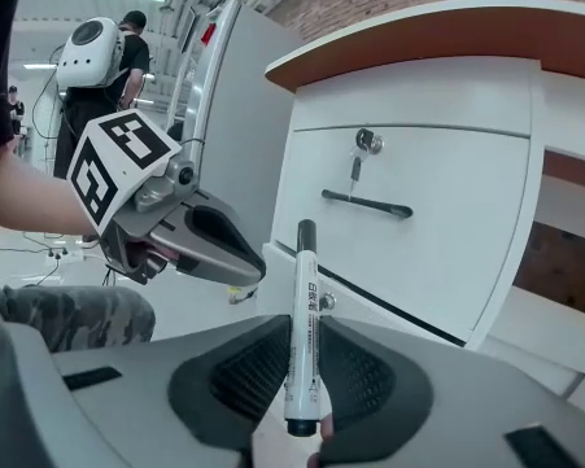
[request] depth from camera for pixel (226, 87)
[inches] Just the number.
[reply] 33.4
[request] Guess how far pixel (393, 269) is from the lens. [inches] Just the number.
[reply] 7.7
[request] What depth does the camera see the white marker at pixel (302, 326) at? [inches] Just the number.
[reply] 4.3
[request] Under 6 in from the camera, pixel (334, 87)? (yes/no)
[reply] No.
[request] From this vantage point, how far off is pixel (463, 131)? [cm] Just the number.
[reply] 13.1
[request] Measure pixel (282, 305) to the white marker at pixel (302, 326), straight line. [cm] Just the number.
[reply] 23.9
